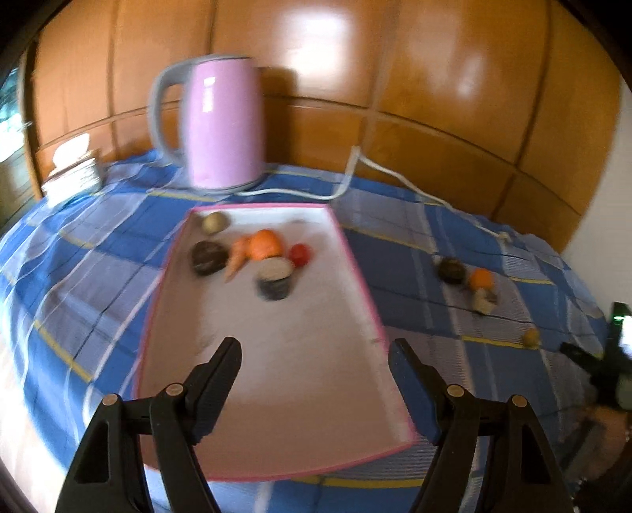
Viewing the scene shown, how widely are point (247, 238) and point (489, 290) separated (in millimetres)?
311

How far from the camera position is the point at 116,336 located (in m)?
0.170

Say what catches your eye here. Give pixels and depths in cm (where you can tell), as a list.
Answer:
- small red fruit (300, 255): 25.3 cm
- tan round fruit (215, 222): 28.3 cm
- pink-rimmed white tray (354, 274): 23.0 cm
- small tan fruit (531, 337)
- dark round fruit (209, 257): 23.2 cm
- pink kettle (223, 122): 29.4 cm

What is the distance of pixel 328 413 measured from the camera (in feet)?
0.520

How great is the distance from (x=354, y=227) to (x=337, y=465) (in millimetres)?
302

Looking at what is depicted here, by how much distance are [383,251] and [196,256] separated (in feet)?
0.770

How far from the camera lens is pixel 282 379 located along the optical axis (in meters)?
0.175

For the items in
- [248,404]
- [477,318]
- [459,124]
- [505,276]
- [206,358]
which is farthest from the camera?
[459,124]

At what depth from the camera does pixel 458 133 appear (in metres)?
0.391

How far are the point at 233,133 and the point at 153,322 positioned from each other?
295 mm

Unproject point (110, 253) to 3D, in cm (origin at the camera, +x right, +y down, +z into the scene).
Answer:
(-28.5, -3.0, 25.1)

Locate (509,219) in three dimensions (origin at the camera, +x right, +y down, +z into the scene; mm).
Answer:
(535, -150, 490)

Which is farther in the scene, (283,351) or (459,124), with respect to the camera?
(459,124)

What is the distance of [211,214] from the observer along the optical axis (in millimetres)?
285

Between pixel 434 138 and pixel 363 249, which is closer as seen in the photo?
pixel 363 249

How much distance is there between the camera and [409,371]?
0.085m

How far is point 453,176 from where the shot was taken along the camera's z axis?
0.460m

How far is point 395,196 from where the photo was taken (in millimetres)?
454
